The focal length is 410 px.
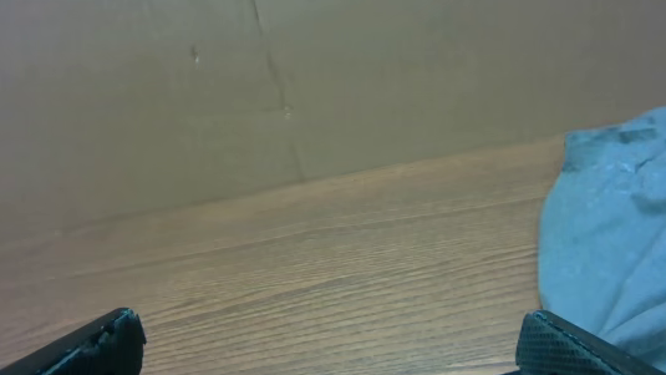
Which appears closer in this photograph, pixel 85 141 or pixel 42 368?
pixel 42 368

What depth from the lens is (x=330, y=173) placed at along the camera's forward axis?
63.7cm

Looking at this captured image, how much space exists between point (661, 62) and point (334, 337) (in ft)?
1.89

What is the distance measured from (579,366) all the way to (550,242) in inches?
12.27

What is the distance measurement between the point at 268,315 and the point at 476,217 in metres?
0.25

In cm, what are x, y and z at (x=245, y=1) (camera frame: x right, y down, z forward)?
(-11.5, -24.5, 52.6)

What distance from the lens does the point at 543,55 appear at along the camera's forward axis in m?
0.55

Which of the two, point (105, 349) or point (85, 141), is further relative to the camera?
point (85, 141)

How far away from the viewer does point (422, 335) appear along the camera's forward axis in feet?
1.06

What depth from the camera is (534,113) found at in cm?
58.6

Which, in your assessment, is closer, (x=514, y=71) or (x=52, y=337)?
(x=52, y=337)

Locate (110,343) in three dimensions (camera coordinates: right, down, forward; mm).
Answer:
(-45, 32, 81)

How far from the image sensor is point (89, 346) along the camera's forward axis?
7.4cm

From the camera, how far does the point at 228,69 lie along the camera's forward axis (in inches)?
22.30

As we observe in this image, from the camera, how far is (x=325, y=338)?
34.6cm

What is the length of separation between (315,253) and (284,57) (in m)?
0.28

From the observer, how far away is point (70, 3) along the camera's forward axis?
0.53 m

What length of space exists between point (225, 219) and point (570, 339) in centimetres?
55.4

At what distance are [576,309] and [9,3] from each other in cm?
73.0

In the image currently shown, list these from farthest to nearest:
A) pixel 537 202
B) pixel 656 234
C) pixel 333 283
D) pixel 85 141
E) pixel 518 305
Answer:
pixel 85 141, pixel 537 202, pixel 333 283, pixel 518 305, pixel 656 234

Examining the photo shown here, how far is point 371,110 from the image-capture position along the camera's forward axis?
58.9cm

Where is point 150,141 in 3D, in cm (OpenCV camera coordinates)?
(-28.2, -7.1, 61.9)

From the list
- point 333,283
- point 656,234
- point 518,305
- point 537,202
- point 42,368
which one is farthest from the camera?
point 537,202
